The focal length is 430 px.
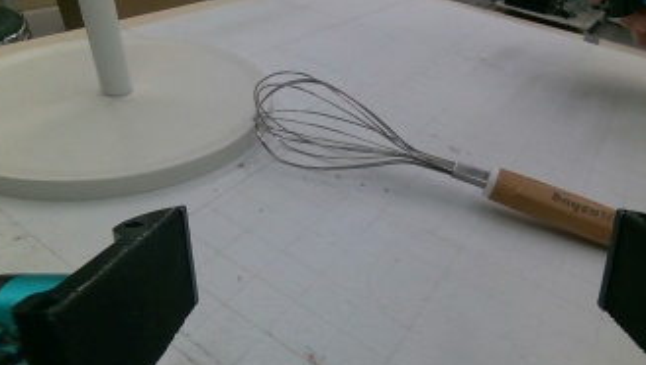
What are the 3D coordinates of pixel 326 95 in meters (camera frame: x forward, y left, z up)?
(0.354, -0.004, 0.072)

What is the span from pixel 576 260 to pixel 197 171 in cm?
21.5

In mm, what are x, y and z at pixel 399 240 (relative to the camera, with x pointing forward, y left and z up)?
(219, -40, -30)

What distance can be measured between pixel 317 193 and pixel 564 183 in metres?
0.168

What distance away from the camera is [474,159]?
0.290m

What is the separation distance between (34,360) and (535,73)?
0.477 metres

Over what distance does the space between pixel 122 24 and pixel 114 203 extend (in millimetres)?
298

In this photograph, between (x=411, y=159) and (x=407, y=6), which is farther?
(x=407, y=6)

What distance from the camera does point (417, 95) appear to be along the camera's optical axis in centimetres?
36.7

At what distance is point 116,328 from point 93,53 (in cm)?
26.8

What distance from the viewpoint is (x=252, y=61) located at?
39.9 centimetres

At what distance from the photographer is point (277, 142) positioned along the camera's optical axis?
0.289 m

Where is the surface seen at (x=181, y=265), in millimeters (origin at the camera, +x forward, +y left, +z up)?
(91, 29, -18)

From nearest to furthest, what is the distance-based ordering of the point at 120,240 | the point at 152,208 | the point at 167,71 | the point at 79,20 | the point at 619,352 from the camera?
the point at 120,240
the point at 619,352
the point at 152,208
the point at 167,71
the point at 79,20

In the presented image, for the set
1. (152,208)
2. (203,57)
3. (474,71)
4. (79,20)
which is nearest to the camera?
(152,208)

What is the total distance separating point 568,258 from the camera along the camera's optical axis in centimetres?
21.6

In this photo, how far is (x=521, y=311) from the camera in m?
0.186

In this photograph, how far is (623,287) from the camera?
0.086 m

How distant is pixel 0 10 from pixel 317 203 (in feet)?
3.785

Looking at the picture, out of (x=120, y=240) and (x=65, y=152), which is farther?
(x=65, y=152)

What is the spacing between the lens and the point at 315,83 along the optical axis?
371mm

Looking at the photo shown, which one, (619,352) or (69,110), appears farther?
(69,110)

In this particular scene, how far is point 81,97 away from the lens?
294mm
